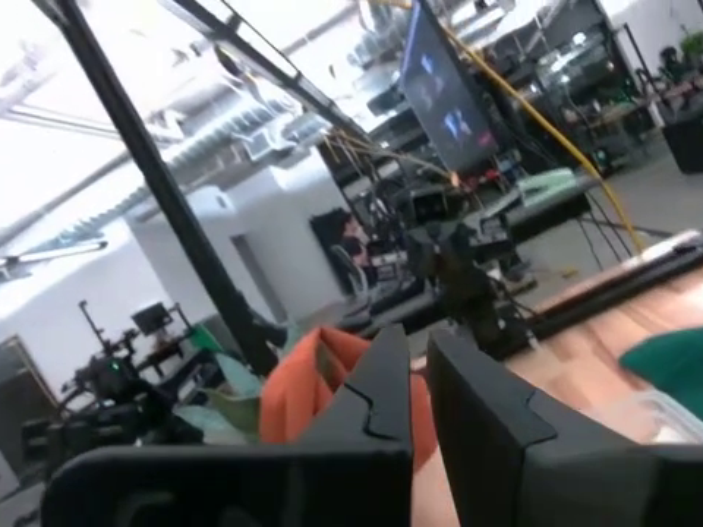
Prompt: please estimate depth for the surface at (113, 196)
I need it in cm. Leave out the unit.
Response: 480.1

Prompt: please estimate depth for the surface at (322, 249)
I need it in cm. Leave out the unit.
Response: 507.4

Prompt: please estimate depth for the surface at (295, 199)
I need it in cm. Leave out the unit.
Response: 508.9

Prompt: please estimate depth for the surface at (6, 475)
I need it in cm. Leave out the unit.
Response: 468.1

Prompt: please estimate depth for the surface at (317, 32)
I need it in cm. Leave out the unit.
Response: 451.9

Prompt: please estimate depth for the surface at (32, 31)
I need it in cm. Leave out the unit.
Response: 312.1

